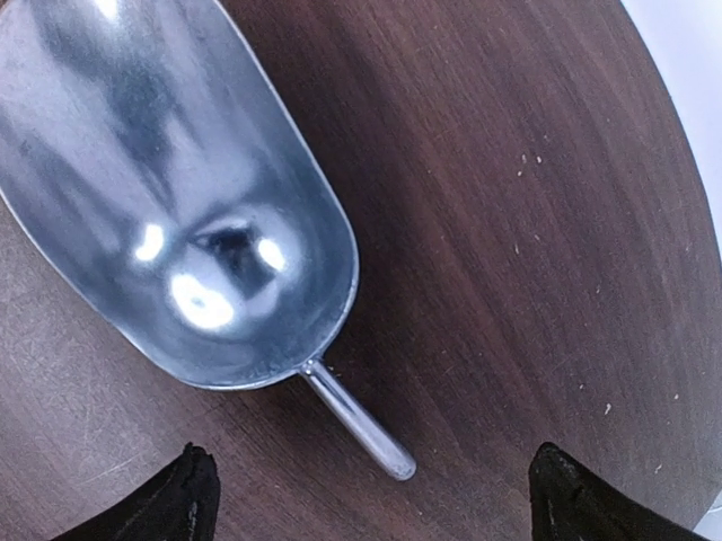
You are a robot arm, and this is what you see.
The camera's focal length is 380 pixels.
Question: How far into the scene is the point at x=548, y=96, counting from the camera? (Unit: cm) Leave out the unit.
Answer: 14.7

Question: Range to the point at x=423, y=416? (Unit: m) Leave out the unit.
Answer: 0.139

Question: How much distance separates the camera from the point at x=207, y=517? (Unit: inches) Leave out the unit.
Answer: 3.4

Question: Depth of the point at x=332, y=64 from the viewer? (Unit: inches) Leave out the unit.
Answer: 4.8

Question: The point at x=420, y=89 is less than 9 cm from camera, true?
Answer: no

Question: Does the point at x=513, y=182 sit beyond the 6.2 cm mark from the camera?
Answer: yes

